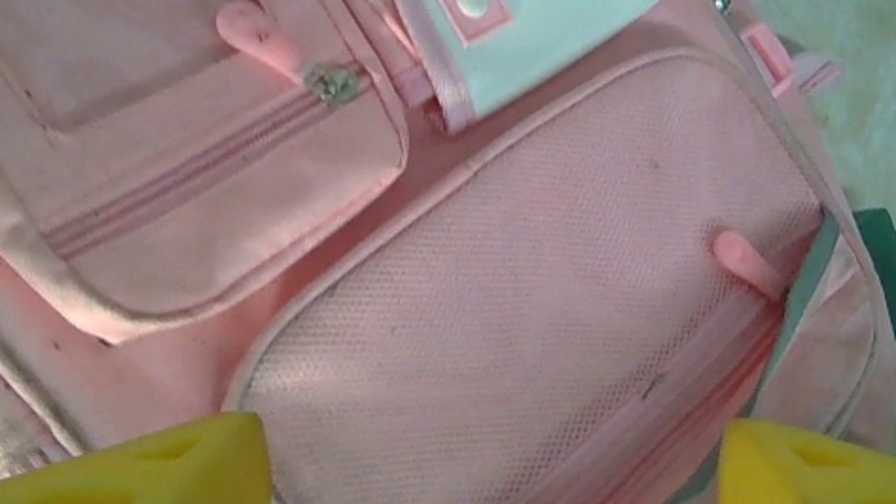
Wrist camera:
[request] Compared with the jaws, is the pink backpack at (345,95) on the left or the right? Tell me briefly.
[reply] From what I can see, left.
[request] How far is the pink backpack from me, looking through this camera? Tell me briefly.
[reply] Roughly 230 mm.
